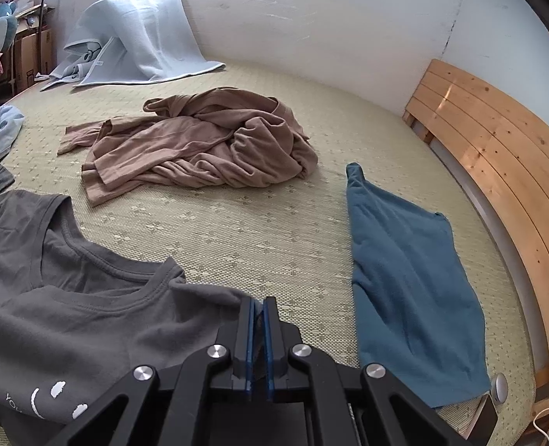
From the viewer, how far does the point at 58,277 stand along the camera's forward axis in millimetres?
160

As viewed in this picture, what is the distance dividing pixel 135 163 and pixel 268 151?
0.611ft

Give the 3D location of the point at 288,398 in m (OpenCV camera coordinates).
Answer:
(0.006, 0.056, 0.062)

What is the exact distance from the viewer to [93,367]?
11.8cm

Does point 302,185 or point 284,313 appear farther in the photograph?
point 302,185

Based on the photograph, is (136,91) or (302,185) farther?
(136,91)

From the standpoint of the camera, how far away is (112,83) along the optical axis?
1.719ft

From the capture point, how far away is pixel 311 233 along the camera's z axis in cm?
30.6

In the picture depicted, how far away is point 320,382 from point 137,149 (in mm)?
361

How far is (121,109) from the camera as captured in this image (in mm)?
421

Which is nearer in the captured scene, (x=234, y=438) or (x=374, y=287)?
(x=234, y=438)

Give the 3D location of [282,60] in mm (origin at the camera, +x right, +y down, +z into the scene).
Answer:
(53, -823, 1004)

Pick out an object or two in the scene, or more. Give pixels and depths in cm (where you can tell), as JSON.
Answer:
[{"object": "crumpled brown garment", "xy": [200, 143], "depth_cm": 33.4}, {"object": "teal garment", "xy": [408, 284], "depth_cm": 25.4}, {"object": "grey T-shirt", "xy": [67, 303], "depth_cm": 14.4}, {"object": "bed mat", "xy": [261, 236], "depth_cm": 28.0}, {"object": "pale blue blanket", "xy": [142, 34]}, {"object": "white wall", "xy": [319, 19]}]

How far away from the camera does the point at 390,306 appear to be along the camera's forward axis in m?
0.235

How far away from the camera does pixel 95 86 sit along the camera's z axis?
0.507m

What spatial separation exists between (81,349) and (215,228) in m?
0.192

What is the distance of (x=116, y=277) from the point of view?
0.183 meters

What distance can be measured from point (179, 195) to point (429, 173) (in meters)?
0.736
